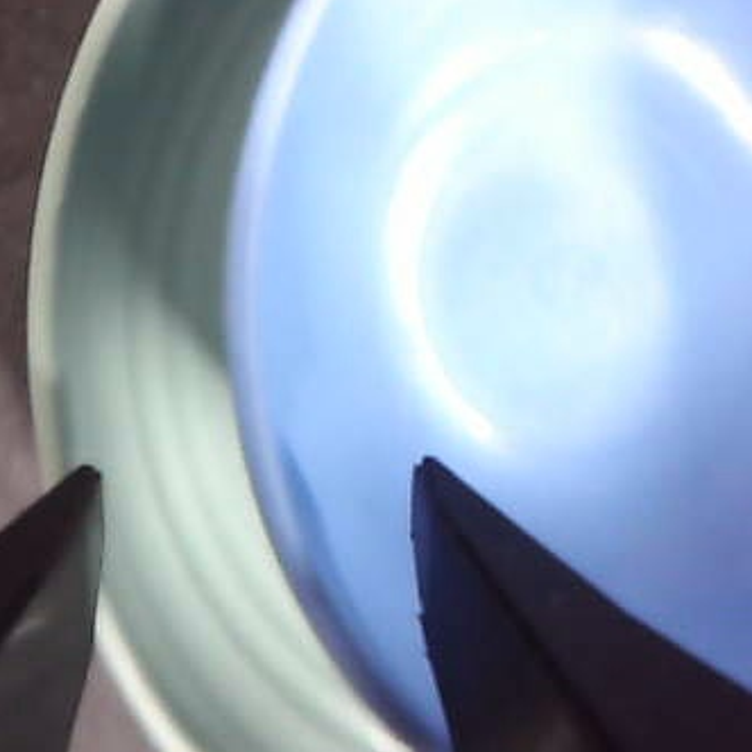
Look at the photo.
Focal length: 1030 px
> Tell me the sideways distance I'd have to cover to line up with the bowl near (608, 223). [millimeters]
56 mm right
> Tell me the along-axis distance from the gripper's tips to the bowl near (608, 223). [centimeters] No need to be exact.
6 cm
